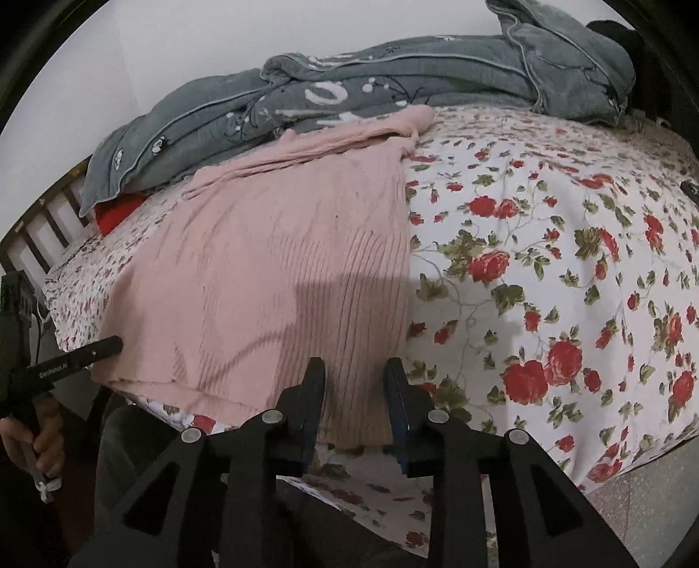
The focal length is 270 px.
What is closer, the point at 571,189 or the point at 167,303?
the point at 571,189

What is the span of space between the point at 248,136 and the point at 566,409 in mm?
759

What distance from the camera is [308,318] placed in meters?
0.138

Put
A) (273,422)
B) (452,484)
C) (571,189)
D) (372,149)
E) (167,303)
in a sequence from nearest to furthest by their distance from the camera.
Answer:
1. (452,484)
2. (273,422)
3. (571,189)
4. (167,303)
5. (372,149)

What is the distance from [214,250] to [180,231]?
0.104m

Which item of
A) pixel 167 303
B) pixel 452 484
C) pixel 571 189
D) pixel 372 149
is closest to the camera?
pixel 452 484

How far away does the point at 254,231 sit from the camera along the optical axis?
191 millimetres

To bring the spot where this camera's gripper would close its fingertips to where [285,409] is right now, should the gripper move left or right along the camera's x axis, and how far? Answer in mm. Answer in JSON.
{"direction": "left", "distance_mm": 23}

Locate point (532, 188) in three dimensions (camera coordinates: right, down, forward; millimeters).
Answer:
(111, -68, 131)

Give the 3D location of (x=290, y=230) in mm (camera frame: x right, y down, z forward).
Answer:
(-43, -45, 176)

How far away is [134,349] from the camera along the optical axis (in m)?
0.182

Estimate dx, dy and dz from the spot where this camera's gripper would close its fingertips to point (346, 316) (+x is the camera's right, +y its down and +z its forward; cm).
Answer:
(-0.5, -2.8, -0.8)

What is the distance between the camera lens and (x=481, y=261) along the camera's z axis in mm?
123

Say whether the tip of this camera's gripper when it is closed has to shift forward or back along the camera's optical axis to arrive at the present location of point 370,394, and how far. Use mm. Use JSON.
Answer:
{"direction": "back", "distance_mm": 23}

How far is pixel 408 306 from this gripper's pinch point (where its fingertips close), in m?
0.041

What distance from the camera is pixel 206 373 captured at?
0.484ft

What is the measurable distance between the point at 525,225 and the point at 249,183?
0.281 meters

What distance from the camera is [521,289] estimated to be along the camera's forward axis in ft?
0.369

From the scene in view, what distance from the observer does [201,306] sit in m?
0.171

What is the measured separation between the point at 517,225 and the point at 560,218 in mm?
30

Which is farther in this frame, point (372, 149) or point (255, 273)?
point (372, 149)

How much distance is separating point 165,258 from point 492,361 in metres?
0.291

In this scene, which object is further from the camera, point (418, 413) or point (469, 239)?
point (469, 239)

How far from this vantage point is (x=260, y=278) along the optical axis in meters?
0.162

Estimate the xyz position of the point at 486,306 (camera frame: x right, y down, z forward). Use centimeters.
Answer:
(6.2, 0.5, 11.7)

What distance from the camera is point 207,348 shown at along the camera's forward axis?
0.155m

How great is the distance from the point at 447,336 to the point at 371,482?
77 mm
